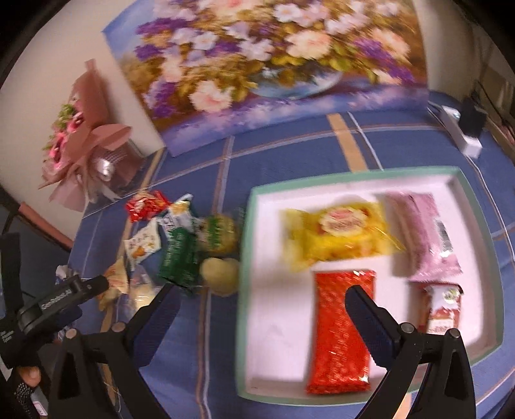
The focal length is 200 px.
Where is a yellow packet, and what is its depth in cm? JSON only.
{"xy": [353, 230], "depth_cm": 15.5}
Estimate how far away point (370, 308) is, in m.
0.076
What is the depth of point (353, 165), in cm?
24.5
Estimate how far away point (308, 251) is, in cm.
16.9
